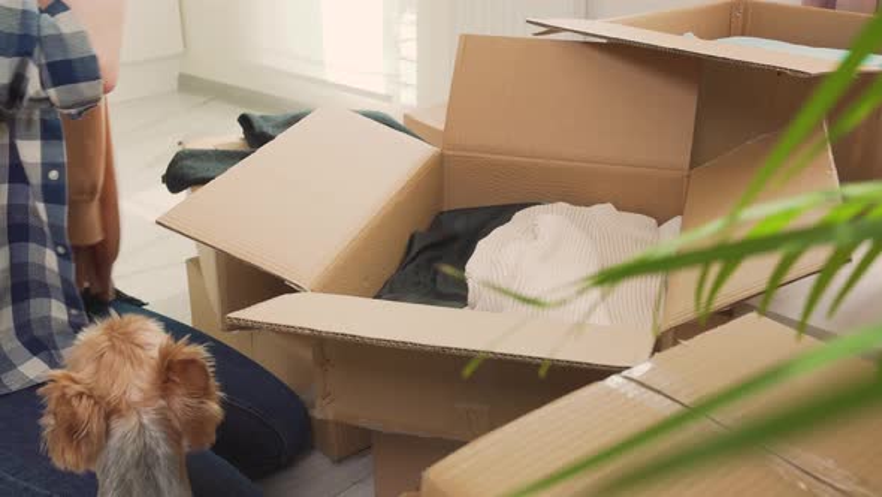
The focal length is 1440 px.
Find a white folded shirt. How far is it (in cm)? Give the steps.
Pixel: (567, 261)
Opposite edges: (465, 268), (677, 232)
Size in the image = √((677 - 465)² + (268 - 232)²) = 215 px
True size ≈ 31.4 cm
Depth = focal length × true size / size in the image = 1440 × 31.4 / 215 = 210.3 cm
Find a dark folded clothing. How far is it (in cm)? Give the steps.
Pixel: (256, 138)
Opposite edges: (163, 174), (390, 117)
Size in the image = √((390 - 163)² + (174 - 117)²) = 234 px
True size ≈ 40.0 cm
Depth = focal length × true size / size in the image = 1440 × 40.0 / 234 = 246.2 cm
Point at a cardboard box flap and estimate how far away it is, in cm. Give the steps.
Pixel: (450, 331)
Opposite edges: (235, 313), (651, 352)
Size in the image = √((651 - 235)² + (352 - 313)²) = 418 px
True size ≈ 48.2 cm
Depth = focal length × true size / size in the image = 1440 × 48.2 / 418 = 166.0 cm
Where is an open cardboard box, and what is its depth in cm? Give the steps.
Pixel: (483, 156)
Opposite edges: (232, 318), (830, 156)
Size in the image = √((830 - 232)² + (318 - 156)²) = 620 px
True size ≈ 91.1 cm
Depth = focal length × true size / size in the image = 1440 × 91.1 / 620 = 211.6 cm
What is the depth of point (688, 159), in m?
2.211
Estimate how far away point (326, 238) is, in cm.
199.3
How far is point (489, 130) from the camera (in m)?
2.247
